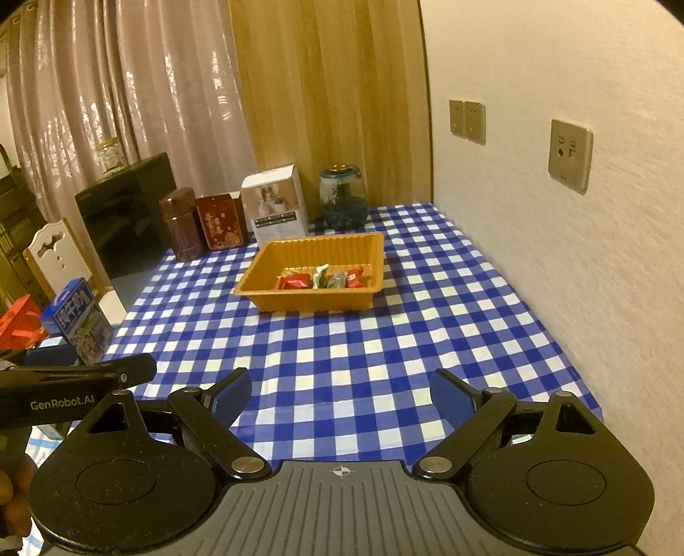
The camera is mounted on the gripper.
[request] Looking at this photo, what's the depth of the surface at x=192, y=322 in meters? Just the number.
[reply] 0.617
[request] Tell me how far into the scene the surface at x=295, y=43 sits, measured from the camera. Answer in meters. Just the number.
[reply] 0.640
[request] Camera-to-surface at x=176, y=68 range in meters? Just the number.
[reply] 1.211
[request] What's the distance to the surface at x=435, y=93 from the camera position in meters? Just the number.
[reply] 0.724
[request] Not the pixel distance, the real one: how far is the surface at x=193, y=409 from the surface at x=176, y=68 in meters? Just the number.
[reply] 1.878
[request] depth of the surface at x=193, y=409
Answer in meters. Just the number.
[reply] 0.078
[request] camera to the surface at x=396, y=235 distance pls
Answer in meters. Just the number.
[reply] 0.804
